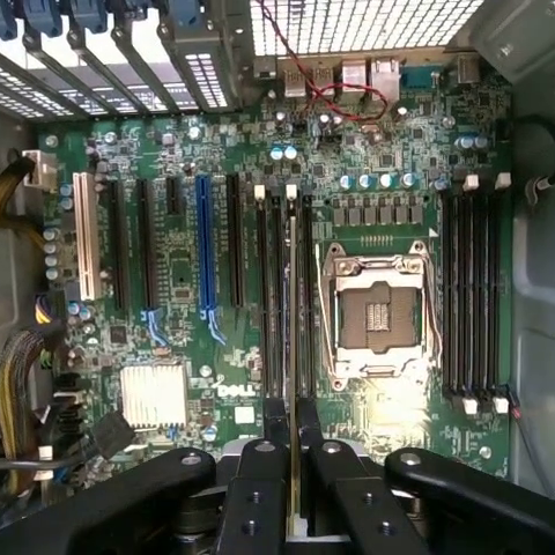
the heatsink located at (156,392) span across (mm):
45
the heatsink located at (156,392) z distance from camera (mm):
318
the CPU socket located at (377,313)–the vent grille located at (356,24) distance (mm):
176
